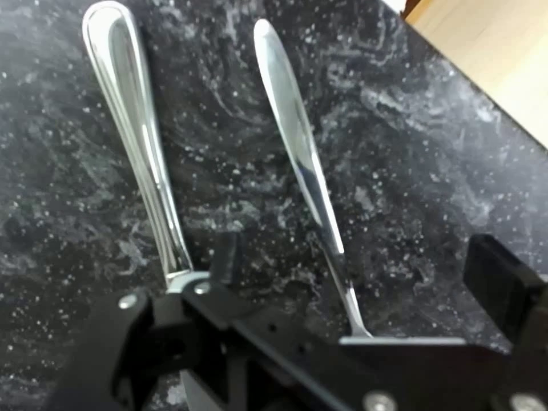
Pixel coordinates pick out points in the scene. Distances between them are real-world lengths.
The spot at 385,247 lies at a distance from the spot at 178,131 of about 9.5 centimeters.
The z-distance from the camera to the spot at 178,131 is 16.7 centimeters.
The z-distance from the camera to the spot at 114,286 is 17.1 centimeters.
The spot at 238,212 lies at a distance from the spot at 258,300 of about 3.7 centimeters.
